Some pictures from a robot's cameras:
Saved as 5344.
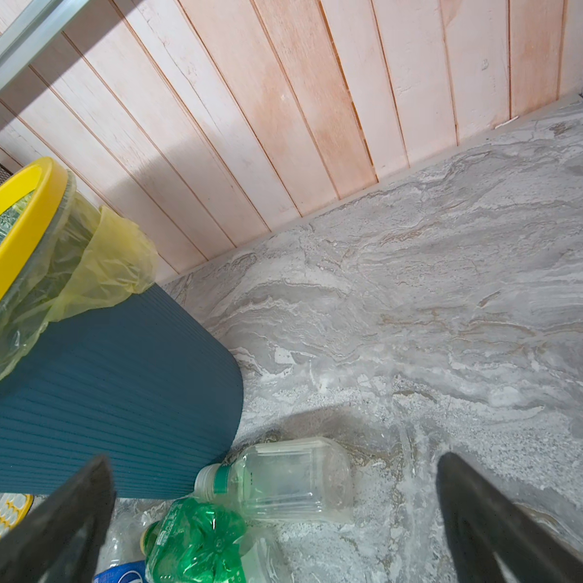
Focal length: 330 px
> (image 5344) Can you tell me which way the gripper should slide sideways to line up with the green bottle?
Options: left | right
left
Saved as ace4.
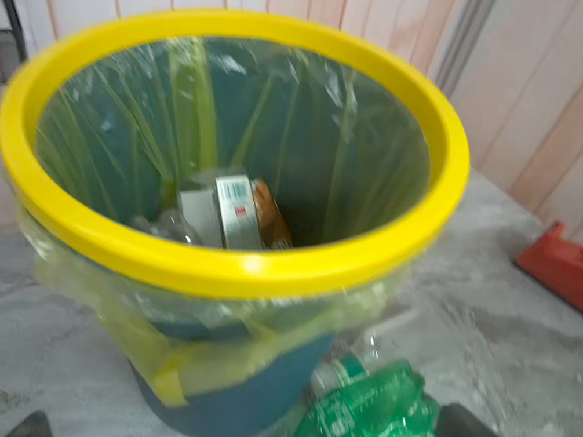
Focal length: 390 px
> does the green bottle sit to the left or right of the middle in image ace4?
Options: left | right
right
